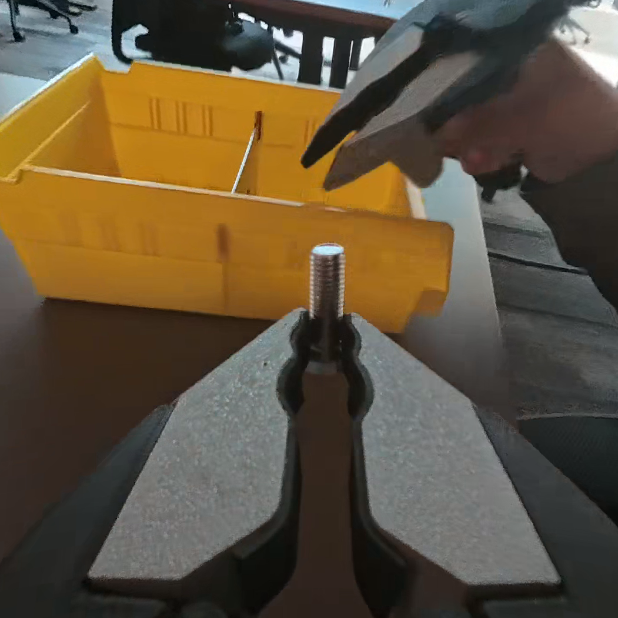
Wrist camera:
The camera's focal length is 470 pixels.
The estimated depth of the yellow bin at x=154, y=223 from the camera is 293 mm.
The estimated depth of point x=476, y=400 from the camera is 314 mm.
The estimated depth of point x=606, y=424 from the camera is 389 mm.
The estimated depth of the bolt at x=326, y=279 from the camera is 129 mm.
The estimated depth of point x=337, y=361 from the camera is 139 mm.
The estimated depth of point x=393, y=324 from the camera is 346 mm.
